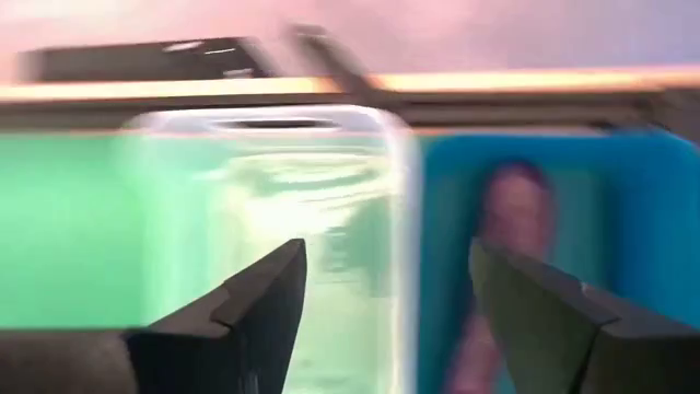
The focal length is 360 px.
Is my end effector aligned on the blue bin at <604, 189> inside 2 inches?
No.
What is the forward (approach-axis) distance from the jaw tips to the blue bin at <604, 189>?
114 millimeters.
